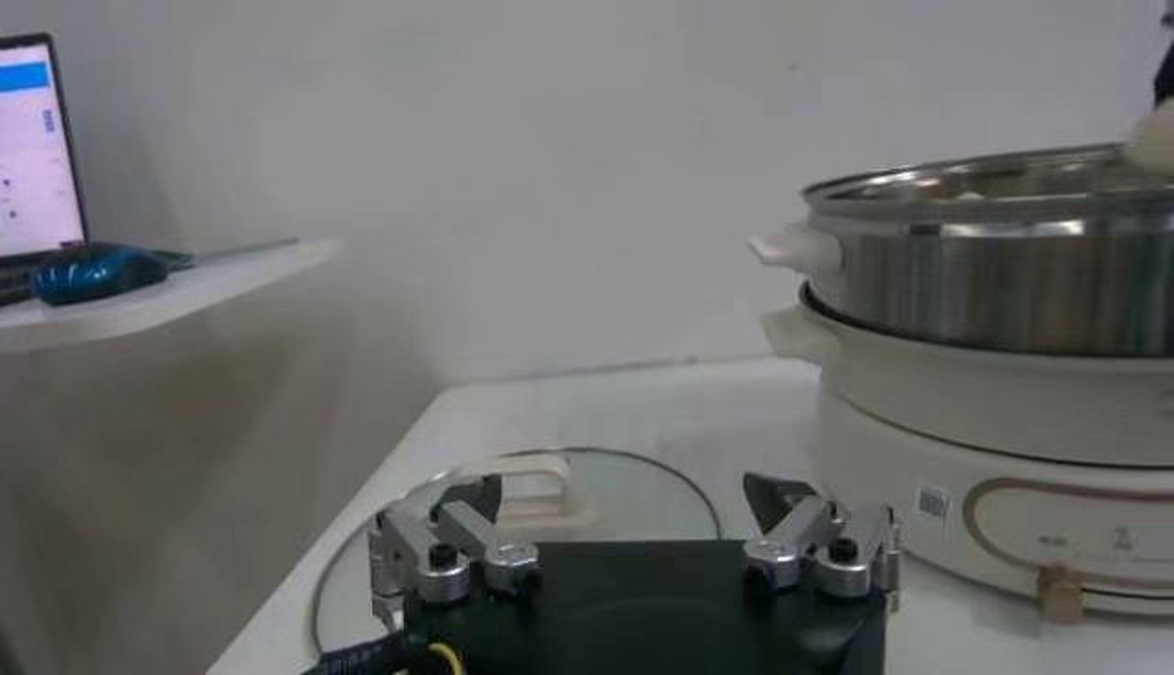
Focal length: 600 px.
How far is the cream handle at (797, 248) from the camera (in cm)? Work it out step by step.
Physical span ≈ 5.3 cm
Edge pixels: (751, 248), (839, 248)
Span in pixels = 839 - 751 = 88 px
Depth = focal length × physical span / span in pixels = 600 × 5.3 / 88 = 36.1 cm
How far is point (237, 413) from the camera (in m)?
0.83
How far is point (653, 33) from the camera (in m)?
0.65
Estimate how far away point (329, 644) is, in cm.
36.2
